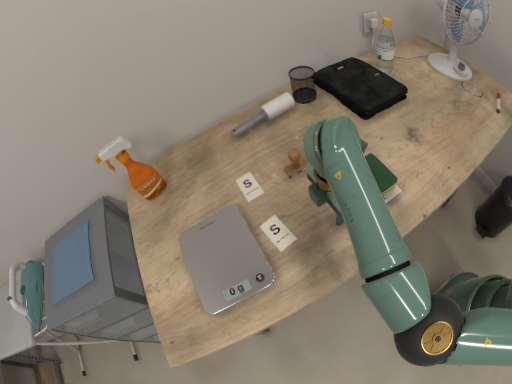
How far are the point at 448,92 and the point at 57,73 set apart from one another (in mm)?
1216

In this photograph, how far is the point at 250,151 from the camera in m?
0.685

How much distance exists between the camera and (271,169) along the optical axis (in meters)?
0.633

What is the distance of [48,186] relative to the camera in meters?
0.629

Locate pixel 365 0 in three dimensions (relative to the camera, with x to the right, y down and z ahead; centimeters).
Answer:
(40.8, -71.4, 64.7)

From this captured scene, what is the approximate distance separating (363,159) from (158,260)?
0.524 metres

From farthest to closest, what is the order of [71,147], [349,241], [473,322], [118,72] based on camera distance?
[71,147] > [118,72] > [349,241] > [473,322]

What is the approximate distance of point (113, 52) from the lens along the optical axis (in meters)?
0.482

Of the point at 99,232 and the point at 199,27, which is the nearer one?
the point at 199,27

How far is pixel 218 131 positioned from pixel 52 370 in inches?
92.43

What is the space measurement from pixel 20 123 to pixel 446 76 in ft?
4.744

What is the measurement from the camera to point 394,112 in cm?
63.4

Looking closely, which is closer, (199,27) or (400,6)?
(199,27)

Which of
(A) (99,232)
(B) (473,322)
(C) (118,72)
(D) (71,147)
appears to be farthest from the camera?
(A) (99,232)

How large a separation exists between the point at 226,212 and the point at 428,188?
49.9cm

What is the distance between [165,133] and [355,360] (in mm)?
1357

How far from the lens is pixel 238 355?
44.89 inches

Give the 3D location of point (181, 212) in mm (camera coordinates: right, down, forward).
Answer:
(-200, 55, 633)

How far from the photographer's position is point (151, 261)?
1.889 feet

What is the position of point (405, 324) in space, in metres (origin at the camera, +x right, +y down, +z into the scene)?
(0.162, 0.144, 0.202)

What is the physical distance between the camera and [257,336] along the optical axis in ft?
3.869

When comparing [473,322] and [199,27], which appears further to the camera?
[199,27]

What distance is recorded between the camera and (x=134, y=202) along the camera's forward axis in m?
0.701
